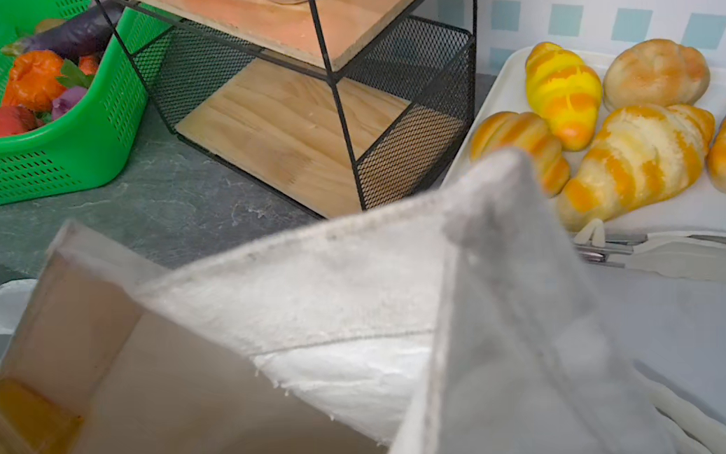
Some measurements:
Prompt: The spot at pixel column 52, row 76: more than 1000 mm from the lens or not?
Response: No.

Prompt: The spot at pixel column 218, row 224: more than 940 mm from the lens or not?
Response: No.

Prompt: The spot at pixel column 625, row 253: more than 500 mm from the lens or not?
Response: No.

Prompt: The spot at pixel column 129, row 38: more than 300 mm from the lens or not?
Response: Yes.

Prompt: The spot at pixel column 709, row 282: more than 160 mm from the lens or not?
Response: Yes.

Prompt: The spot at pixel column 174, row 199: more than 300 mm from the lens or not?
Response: Yes.

